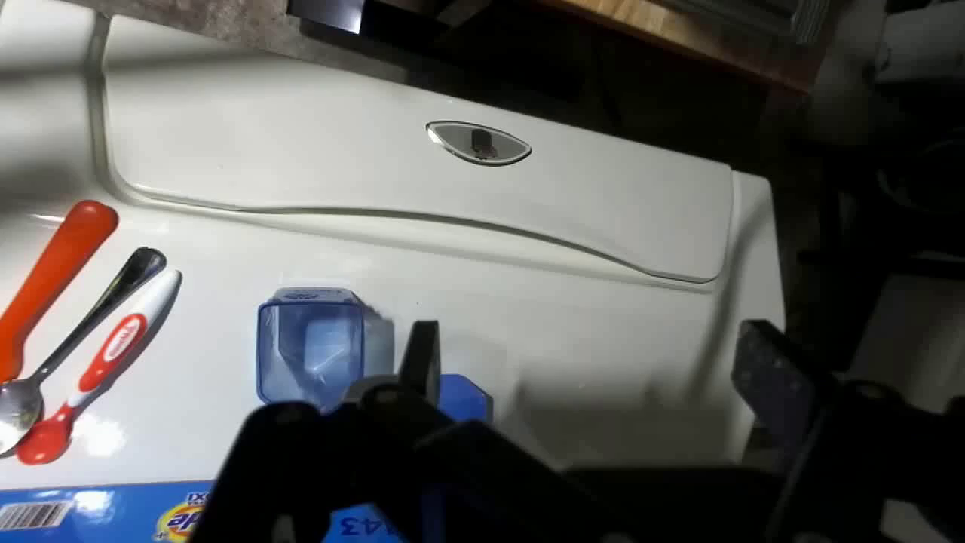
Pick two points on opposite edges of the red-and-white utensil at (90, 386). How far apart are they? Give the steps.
Physical size ~ 17.0 cm
Edges: (29, 463), (180, 275)
Size in the image = sqrt((180 - 29)**2 + (463 - 275)**2) = 241 px
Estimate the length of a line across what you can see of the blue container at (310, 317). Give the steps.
Physical size ~ 7.6 cm
Edges: (257, 348), (363, 350)
Size in the image = sqrt((363 - 257)**2 + (350 - 348)**2) = 106 px
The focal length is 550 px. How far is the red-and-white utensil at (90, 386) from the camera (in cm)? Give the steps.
Distance = focal length * physical size / size in the image = 550 * 17.0 / 241 = 38.8 cm
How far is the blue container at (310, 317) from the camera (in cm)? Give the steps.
Distance = focal length * physical size / size in the image = 550 * 7.6 / 106 = 39.4 cm
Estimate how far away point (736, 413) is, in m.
0.561
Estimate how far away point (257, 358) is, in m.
0.392
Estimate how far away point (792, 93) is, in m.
0.641
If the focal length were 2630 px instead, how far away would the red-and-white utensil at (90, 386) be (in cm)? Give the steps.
Distance = focal length * physical size / size in the image = 2630 * 17.0 / 241 = 185.5 cm
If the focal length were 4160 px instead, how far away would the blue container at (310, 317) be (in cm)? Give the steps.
Distance = focal length * physical size / size in the image = 4160 * 7.6 / 106 = 298.3 cm
